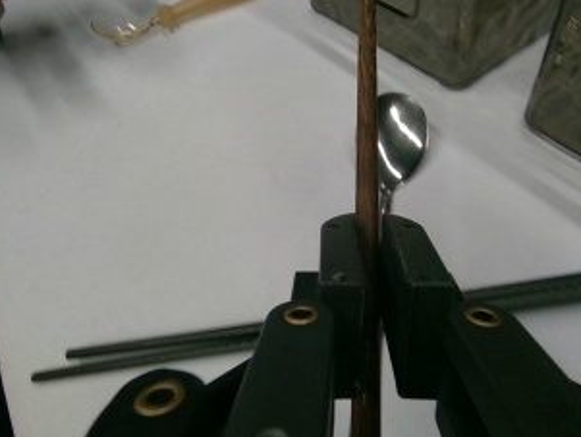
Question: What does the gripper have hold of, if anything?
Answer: It is holding a thin brown stick that looks like wood.

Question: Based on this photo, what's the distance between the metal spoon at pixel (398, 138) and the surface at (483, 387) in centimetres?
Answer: 16.5

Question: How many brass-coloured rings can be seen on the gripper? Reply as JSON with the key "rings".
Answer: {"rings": 3}

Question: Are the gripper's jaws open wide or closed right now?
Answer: The jaws are nearly closed.

